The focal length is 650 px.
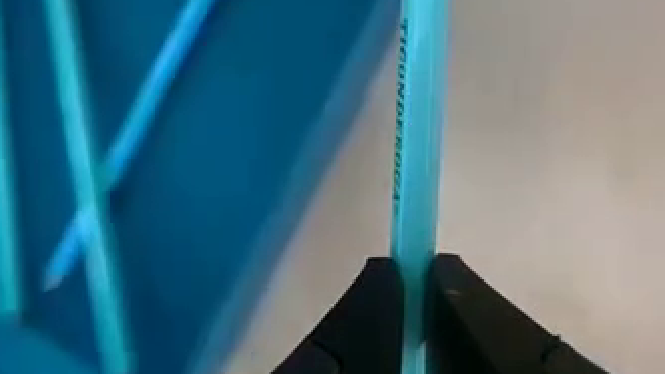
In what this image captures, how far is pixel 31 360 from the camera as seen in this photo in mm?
272

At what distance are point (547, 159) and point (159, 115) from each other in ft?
0.446

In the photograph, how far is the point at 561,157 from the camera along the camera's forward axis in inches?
7.82

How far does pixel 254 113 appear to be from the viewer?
0.225 meters

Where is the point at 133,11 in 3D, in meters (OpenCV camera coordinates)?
(-0.070, -0.062, 0.231)

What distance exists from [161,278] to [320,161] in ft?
0.263

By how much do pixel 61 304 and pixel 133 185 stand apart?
0.066 meters

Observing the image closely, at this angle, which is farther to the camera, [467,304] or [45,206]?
[45,206]

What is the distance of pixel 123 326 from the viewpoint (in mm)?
263

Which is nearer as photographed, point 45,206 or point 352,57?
point 352,57

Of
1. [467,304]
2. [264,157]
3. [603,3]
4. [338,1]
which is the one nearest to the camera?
[467,304]

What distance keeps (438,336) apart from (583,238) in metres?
0.130

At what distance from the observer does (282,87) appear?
0.220m

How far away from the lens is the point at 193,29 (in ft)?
0.736

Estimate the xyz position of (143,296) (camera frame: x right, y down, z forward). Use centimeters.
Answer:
(-7.3, 4.3, 25.7)

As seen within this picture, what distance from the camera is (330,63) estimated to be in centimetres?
21.3

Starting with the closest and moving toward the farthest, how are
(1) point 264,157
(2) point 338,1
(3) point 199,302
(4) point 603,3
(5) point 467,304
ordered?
(5) point 467,304 < (4) point 603,3 < (2) point 338,1 < (1) point 264,157 < (3) point 199,302

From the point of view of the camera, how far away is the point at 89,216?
255 mm

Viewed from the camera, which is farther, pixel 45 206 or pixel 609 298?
pixel 45 206

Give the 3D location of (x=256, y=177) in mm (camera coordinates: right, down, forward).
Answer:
(-27, -3, 231)

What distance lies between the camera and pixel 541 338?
73 millimetres

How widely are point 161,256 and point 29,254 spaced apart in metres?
0.064
